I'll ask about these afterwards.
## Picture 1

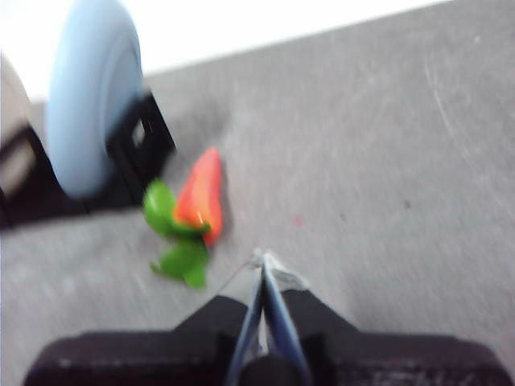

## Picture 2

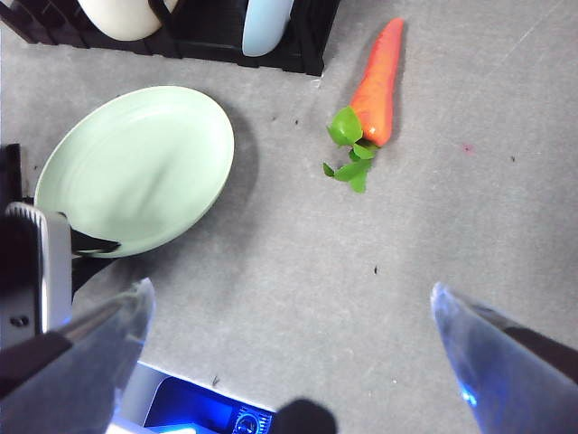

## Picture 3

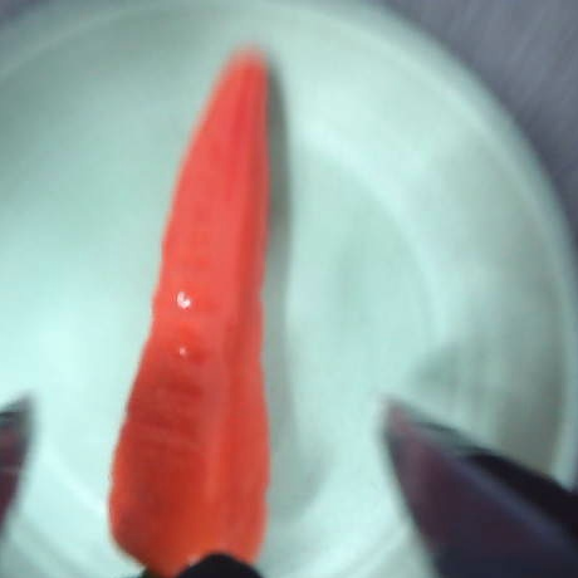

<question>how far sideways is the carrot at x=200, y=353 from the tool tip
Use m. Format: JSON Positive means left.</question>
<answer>{"left_m": 0.002}</answer>
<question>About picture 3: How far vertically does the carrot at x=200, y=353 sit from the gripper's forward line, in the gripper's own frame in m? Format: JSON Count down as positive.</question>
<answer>{"down_m": -0.011}</answer>
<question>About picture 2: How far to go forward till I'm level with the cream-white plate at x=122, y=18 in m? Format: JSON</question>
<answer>{"value_m": 0.299}</answer>
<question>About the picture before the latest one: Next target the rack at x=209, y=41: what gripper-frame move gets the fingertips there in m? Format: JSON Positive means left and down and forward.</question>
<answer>{"left_m": 0.091, "down_m": -0.088, "forward_m": 0.356}</answer>
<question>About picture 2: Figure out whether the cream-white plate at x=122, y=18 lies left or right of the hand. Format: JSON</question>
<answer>{"value": "left"}</answer>
